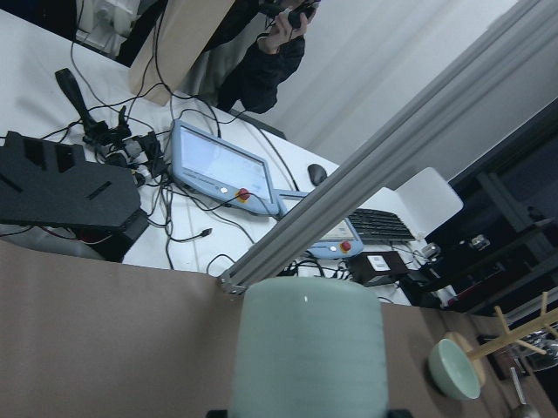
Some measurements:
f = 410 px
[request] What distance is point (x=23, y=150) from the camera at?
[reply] Depth: 50.2 cm.
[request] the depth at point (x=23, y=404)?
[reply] It's about 36.1 cm away.
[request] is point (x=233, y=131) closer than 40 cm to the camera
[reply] No.
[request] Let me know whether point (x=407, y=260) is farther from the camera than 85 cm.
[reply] Yes.
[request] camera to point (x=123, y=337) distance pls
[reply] 45.2 cm from the camera.
